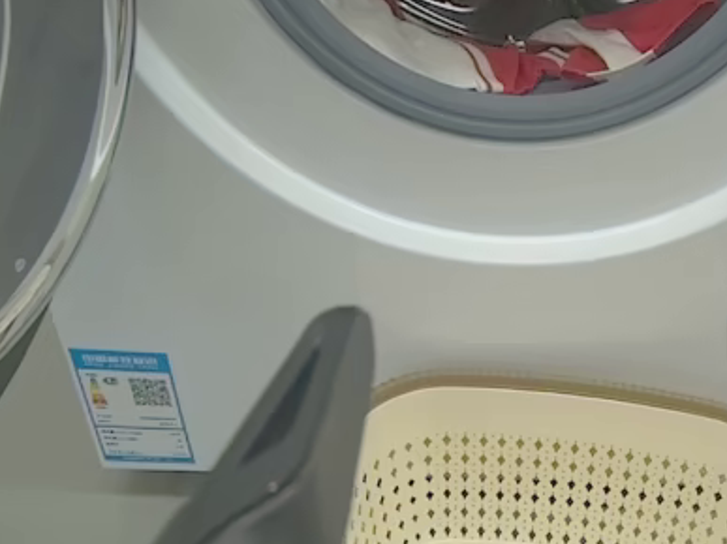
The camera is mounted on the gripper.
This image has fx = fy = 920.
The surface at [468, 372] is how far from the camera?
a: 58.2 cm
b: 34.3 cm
a
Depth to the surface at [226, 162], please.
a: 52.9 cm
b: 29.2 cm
a
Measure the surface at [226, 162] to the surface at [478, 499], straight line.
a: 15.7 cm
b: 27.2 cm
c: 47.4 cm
b
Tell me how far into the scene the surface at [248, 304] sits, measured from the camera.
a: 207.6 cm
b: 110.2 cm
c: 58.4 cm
c
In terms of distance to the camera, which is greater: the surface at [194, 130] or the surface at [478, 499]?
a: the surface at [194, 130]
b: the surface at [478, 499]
b
